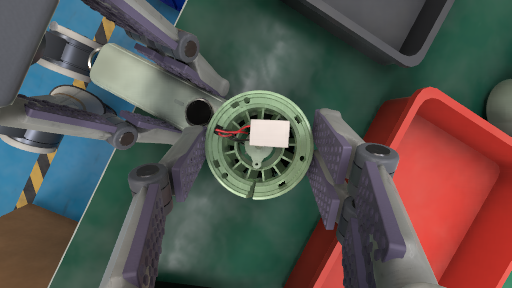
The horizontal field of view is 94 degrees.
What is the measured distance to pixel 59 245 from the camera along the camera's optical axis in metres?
0.772

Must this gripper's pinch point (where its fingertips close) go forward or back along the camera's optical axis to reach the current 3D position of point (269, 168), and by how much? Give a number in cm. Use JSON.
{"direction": "forward", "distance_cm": 2.3}

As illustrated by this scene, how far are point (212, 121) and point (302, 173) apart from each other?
0.192 ft

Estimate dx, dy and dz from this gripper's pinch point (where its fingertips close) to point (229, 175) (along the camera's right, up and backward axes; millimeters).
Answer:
(-17, -12, -8)

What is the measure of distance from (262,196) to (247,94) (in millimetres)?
58

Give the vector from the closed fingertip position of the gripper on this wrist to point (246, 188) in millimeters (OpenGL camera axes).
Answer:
(-7, -20, -7)

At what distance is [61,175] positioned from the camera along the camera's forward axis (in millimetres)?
887

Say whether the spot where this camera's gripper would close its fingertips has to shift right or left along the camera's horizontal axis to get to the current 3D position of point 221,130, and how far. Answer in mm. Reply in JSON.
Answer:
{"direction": "left", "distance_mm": 21}

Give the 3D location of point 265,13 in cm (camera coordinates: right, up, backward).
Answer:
(0.8, 11.0, -20.1)

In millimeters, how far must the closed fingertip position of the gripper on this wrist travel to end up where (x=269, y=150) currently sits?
10

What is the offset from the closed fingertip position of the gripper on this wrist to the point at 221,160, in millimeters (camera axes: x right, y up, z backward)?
(-22, -4, -11)

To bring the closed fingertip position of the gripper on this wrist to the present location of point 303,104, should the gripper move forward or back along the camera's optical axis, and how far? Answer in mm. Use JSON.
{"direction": "forward", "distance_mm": 85}

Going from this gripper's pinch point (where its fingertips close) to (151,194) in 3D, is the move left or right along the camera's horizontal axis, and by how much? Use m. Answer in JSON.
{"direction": "left", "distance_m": 0.038}

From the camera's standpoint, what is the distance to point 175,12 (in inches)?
34.37

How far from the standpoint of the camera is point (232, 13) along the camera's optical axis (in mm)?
197

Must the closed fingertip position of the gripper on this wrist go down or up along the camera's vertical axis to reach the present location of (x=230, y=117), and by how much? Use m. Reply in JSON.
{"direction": "up", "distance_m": 0.022}

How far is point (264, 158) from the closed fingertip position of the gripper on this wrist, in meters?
0.014

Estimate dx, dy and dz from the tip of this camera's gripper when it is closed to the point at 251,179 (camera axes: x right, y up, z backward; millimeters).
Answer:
(-4, -16, -16)

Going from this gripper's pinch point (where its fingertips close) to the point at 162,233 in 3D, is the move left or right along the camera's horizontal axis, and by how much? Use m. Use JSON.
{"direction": "left", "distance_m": 0.036}

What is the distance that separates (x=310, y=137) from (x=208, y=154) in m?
0.058
